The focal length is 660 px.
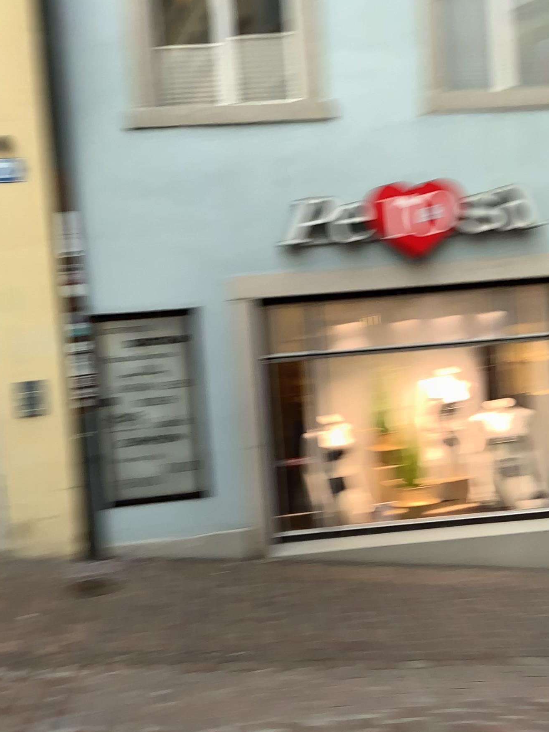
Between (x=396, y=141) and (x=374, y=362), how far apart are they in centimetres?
157

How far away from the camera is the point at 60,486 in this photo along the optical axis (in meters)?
4.53

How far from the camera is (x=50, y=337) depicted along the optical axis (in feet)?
14.8

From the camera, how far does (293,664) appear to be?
317 cm

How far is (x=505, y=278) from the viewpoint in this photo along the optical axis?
4.68 meters

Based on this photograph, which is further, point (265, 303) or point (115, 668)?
point (265, 303)

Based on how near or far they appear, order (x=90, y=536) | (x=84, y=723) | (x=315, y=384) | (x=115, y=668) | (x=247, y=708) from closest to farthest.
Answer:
(x=84, y=723) < (x=247, y=708) < (x=115, y=668) < (x=90, y=536) < (x=315, y=384)

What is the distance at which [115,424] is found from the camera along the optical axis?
182 inches

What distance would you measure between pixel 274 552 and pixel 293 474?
0.56 m

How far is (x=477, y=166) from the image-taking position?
4.66 meters

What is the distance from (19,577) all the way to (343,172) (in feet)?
11.2

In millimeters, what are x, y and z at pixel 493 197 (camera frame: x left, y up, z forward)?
(-1507, 1163, 4576)

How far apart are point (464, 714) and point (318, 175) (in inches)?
134

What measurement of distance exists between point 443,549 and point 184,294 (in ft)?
8.55

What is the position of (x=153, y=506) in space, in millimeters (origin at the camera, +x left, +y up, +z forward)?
(849, -981, 4662)

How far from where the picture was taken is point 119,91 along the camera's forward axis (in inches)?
180

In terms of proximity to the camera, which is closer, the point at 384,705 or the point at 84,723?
the point at 84,723

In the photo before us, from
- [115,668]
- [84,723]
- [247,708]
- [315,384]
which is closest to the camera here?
[84,723]

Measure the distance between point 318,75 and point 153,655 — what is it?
12.5ft

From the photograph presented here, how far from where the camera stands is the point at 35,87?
14.5 feet

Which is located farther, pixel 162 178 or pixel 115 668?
pixel 162 178

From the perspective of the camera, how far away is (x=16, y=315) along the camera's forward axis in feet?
14.7

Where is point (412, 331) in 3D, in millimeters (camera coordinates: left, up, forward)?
(-1006, 254, 4853)
